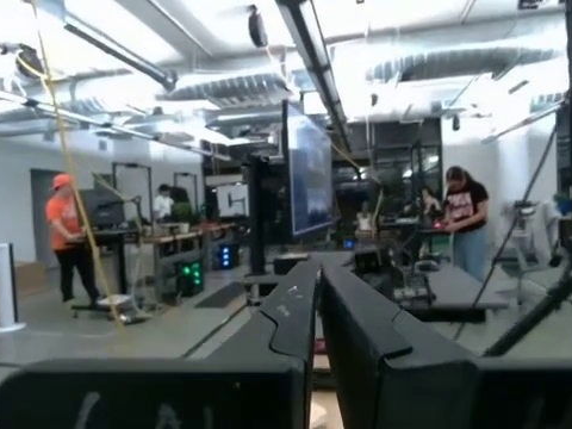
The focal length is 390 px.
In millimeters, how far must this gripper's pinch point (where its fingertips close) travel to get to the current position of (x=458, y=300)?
1140

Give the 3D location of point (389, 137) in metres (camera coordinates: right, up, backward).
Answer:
(1.401, 1.044, -5.269)

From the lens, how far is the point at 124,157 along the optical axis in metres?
5.379

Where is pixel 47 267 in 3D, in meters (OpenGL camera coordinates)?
(-3.343, -0.743, -5.320)

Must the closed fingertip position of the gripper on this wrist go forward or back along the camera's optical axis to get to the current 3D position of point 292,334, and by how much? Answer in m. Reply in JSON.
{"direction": "back", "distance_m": 0.043}

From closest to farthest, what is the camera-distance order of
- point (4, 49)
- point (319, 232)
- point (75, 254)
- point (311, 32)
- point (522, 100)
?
1. point (319, 232)
2. point (311, 32)
3. point (4, 49)
4. point (75, 254)
5. point (522, 100)

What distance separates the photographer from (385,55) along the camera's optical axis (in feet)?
13.287

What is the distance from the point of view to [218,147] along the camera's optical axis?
572.2cm

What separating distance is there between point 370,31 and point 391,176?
68.68 inches

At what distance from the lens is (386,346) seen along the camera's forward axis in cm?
6.2

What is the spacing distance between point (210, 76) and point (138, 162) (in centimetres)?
183.9

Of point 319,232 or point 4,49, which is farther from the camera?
point 4,49

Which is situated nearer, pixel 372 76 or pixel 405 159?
pixel 372 76

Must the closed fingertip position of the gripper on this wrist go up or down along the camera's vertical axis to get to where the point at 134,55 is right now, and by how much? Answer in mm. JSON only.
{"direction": "up", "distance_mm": 1606}

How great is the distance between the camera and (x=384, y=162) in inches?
202.83

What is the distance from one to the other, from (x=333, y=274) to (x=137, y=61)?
438.0 cm

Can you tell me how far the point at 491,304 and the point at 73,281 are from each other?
504.4 cm

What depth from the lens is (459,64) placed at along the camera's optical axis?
412.9 cm

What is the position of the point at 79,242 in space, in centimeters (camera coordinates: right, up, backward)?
(-231.8, -31.4, -427.9)

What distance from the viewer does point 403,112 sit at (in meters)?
5.116

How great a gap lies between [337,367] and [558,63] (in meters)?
5.457

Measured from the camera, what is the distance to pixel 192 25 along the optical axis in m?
3.735

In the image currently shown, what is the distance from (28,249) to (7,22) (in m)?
3.125

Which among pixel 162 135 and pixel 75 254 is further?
pixel 162 135

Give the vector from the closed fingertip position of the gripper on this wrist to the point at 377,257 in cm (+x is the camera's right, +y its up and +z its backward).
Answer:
(14.6, -5.4, -54.9)

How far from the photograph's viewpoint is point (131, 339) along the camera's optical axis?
3580mm

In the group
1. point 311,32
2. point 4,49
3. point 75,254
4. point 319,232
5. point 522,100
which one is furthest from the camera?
point 522,100
